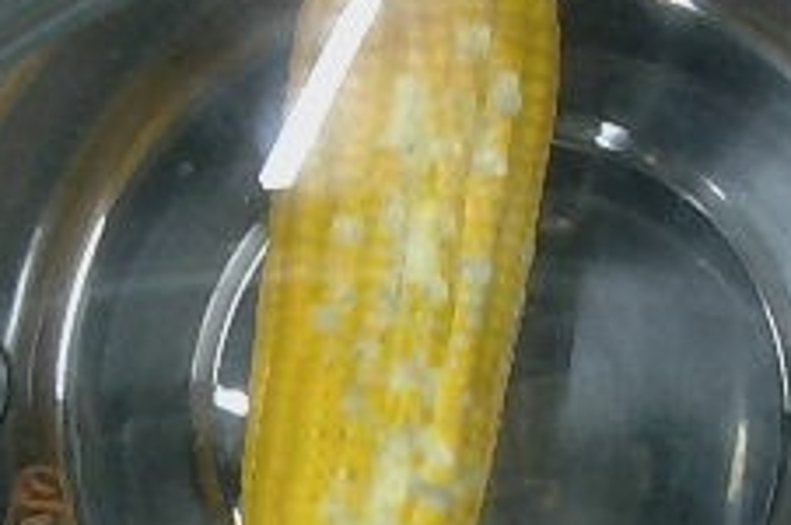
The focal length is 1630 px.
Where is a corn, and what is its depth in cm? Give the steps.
Pixel: (404, 173)
Edge pixels: (253, 368), (499, 408)
Span in the image = √((499 - 253)² + (408 - 368)²) = 249 px
Physical span ≈ 4.6 cm
Distance from the camera = focal length · physical span / span in the image = 1630 · 4.6 / 249 = 30.1 cm
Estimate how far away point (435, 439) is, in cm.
29.6
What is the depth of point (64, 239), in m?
0.286
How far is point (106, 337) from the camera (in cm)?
29.9
